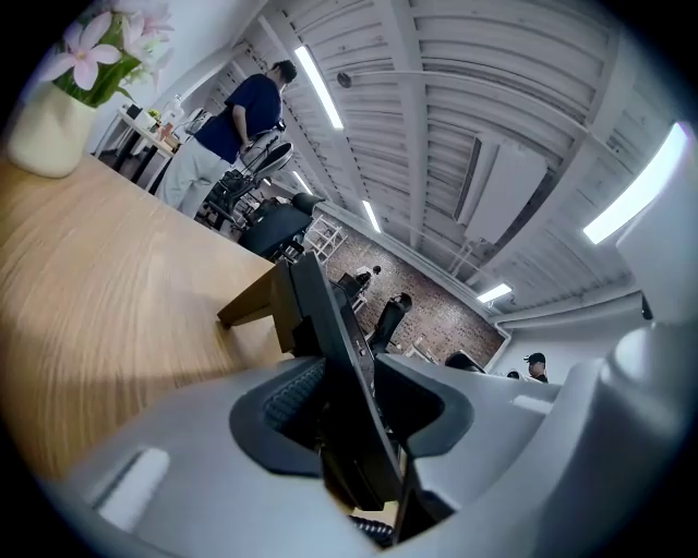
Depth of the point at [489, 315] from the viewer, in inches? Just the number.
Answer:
129.8
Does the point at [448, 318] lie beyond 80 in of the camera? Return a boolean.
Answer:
true
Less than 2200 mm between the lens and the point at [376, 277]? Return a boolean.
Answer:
false
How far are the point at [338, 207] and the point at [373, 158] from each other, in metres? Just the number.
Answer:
2.489
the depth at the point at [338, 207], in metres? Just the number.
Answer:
5.081
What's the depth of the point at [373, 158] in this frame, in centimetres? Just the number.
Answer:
272.6
